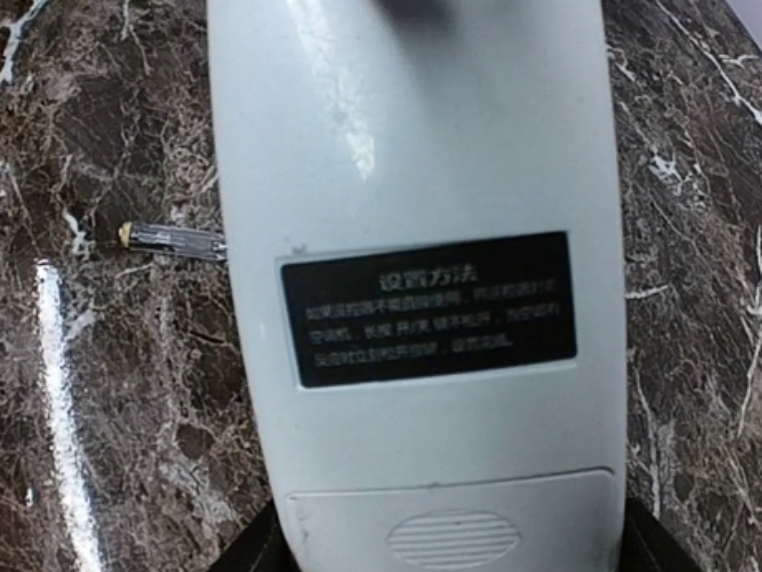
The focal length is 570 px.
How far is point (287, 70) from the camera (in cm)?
6.6
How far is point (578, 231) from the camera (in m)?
0.07
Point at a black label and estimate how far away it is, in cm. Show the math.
Pixel: (476, 305)
Endpoints: (292, 326), (572, 295)
Size in pixels = sqrt((572 - 292)^2 + (326 - 295)^2) = 282 px
Real size ≈ 3.6 cm
Distance = focal length * real size / size in pixels = 570 * 3.6 / 282 = 7.3 cm
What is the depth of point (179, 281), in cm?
25.3
